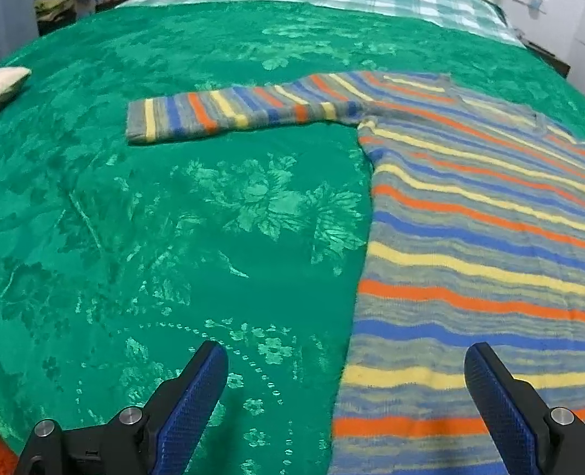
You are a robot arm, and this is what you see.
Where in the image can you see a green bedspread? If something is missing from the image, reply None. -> (129, 247)
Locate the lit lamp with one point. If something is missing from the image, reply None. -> None
